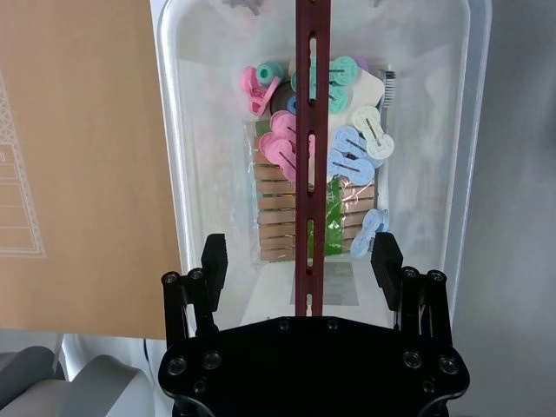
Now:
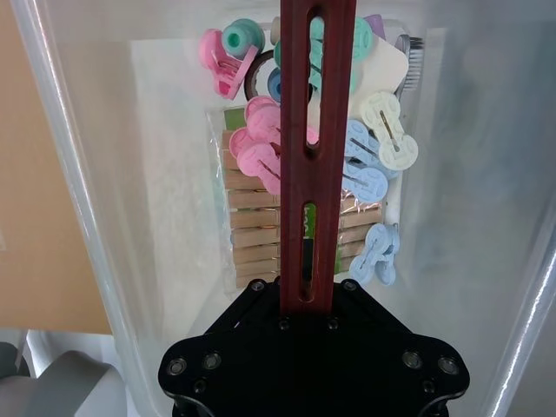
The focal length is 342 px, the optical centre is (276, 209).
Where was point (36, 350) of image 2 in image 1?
[70, 355]
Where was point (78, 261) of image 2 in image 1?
[109, 267]
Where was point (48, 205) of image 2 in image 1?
[83, 213]
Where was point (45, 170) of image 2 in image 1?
[81, 180]
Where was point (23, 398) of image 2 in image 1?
[59, 399]
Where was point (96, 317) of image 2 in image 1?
[126, 321]
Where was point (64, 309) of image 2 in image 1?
[96, 313]
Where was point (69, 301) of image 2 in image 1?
[100, 305]
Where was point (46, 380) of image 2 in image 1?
[79, 384]
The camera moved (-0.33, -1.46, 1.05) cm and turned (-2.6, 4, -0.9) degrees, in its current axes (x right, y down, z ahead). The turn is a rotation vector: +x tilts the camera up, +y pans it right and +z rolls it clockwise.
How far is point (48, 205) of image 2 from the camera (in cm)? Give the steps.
Match in image 1: (83, 213)
Lens distortion: small
Without the rotation = (83, 213) rotated by (2.6, -4, 0.9) degrees = (50, 194)
Shift in y = 194 - 205 = -11 px
Pixels from centre = 194 - 209 = -15 px
Depth = (focal length · move down - pixels from centre · move ahead) / shift = (342 · (-1.46) - (-15) · 1.05) / (-11) = (-499.32 - (-15.75)) / (-11) = -483.57 / (-11) = 44.0 cm
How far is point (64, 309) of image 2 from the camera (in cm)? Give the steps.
Match in image 1: (96, 313)
Lens distortion: small
Without the rotation = (96, 313) rotated by (2.6, -4, 0.9) degrees = (65, 297)
Shift in y = 297 - 309 = -12 px
Pixels from centre = 297 - 209 = 88 px
Depth = (focal length · move down - pixels from centre · move ahead) / shift = (342 · (-1.46) - 88 · 1.05) / (-12) = (-499.32 - 92.4) / (-12) = -591.72 / (-12) = 49.3 cm
